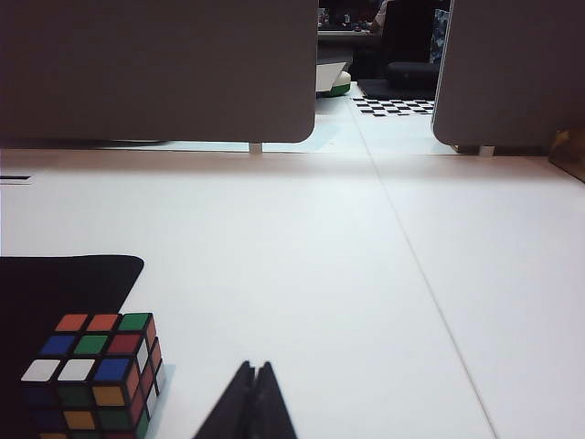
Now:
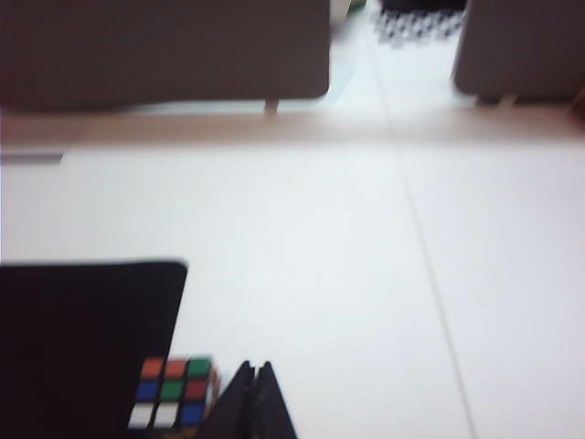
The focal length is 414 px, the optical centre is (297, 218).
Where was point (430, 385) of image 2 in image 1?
[432, 378]
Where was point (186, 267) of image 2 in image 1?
[142, 260]
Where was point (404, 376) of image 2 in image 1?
[398, 368]
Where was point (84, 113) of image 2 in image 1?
[64, 148]
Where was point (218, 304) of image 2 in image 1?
[174, 295]
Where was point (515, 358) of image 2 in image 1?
[533, 352]
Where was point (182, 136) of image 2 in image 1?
[160, 166]
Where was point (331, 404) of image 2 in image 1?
[304, 397]
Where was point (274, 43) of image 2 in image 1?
[261, 78]
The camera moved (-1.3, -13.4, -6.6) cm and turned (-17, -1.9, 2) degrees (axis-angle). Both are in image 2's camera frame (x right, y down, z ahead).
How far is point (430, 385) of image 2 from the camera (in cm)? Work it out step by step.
In image 1: (432, 378)
Lens distortion: small
Corrected for the turn = (432, 378) rotated by (17, 1.9, -2) degrees = (441, 244)
Disparity in y = 244 − 385 = -141 px
Pixels from centre = 244 − 218 = 26 px
Depth = (focal length × move down − pixels from centre × move ahead) ÷ disparity = (414 × (-13.4) − 26 × (-6.6)) ÷ (-141) = (-5547.6 − (-171.6)) ÷ (-141) = -5376 ÷ (-141) = 38.1 cm
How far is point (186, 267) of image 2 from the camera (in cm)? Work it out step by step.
In image 1: (142, 260)
Lens distortion: small
Corrected for the turn = (142, 260) rotated by (17, 1.9, -2) degrees = (155, 141)
Disparity in y = 141 − 267 = -126 px
Pixels from centre = 141 − 218 = -77 px
Depth = (focal length × move down − pixels from centre × move ahead) ÷ disparity = (414 × (-13.4) − (-77) × (-6.6)) ÷ (-126) = (-5547.6 − 508.2) ÷ (-126) = -6055.8 ÷ (-126) = 48.1 cm
